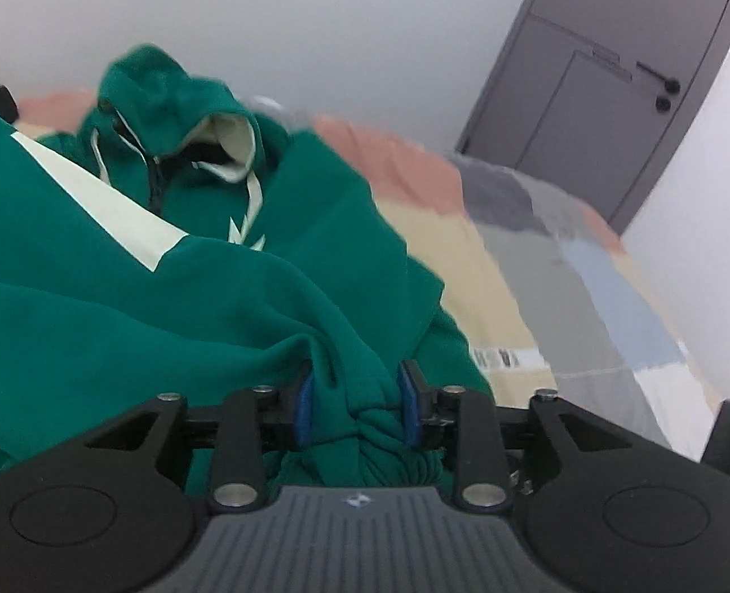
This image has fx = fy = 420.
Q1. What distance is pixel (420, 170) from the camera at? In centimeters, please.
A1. I'd say 52.7cm.

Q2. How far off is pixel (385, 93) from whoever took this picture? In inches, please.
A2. 58.2in.

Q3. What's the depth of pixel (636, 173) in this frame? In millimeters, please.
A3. 1025mm or so.

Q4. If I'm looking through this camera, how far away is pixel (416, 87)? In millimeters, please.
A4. That's 1495mm.

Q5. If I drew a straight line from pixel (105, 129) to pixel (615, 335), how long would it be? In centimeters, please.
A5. The distance is about 67.8cm.

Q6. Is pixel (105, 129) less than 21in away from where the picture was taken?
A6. Yes.

